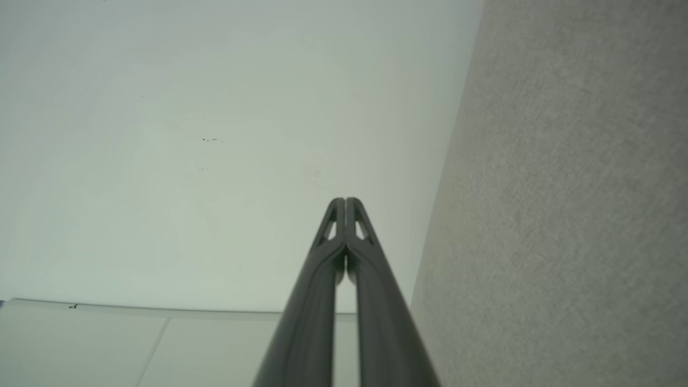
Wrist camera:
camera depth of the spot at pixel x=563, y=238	165 millimetres
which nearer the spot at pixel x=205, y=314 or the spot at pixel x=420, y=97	The spot at pixel x=420, y=97
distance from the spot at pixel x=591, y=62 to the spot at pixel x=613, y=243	102 millimetres
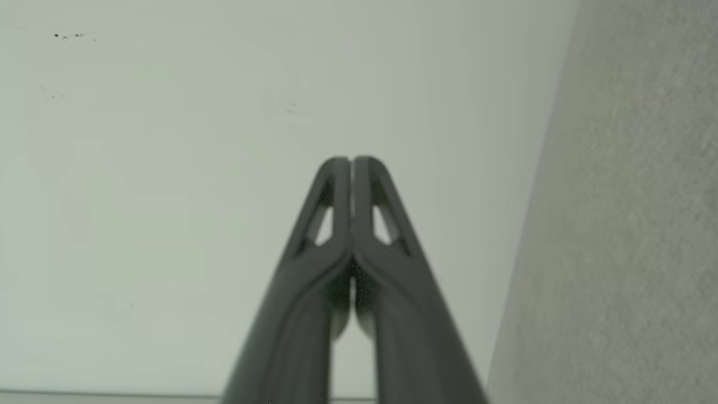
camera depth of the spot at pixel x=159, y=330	946 millimetres
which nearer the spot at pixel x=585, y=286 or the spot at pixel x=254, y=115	The spot at pixel x=585, y=286
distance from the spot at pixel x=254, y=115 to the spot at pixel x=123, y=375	643 millimetres
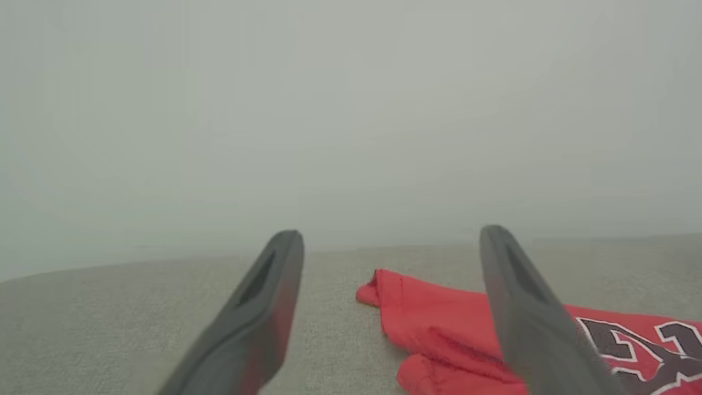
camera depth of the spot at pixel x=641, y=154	602 millimetres
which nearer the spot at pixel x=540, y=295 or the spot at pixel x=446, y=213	The spot at pixel x=540, y=295
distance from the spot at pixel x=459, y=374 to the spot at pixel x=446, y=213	368 millimetres
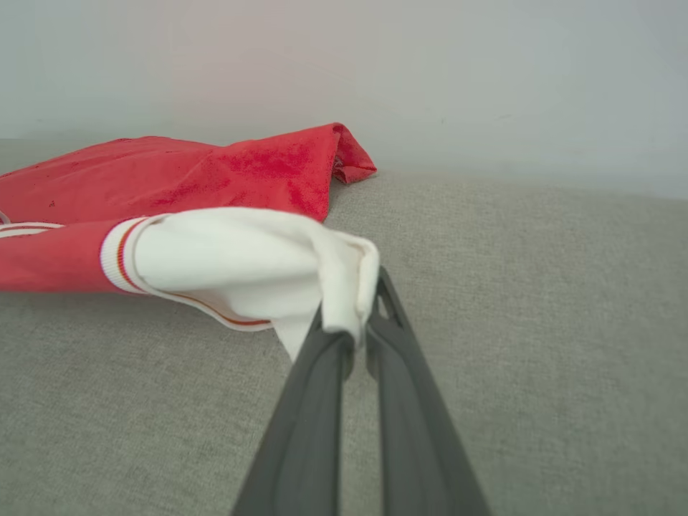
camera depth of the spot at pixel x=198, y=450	176 millimetres
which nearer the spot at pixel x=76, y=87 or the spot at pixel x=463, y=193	The spot at pixel x=463, y=193
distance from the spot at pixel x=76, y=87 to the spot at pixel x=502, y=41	562 millimetres
